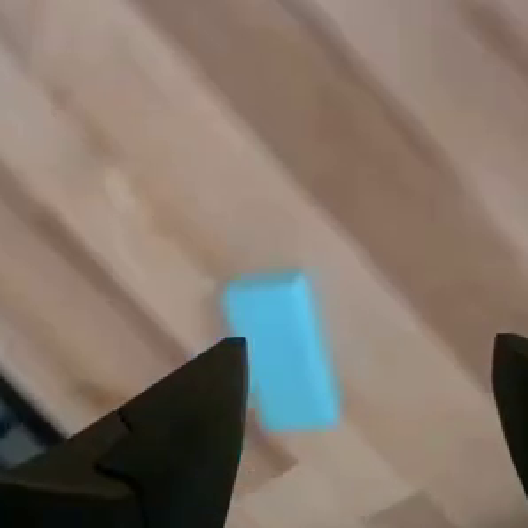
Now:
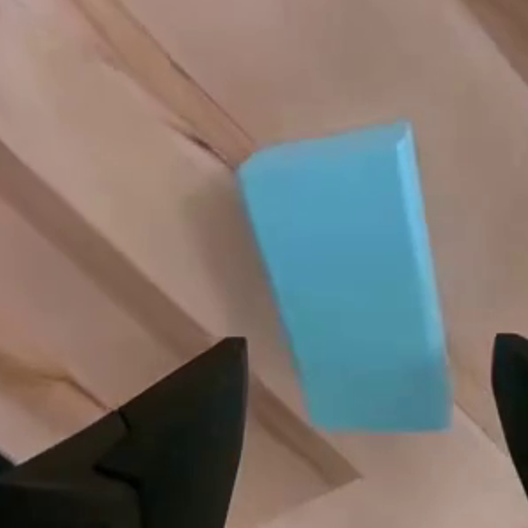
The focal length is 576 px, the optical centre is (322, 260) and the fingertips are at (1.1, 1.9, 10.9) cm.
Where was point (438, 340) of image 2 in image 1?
[329, 380]
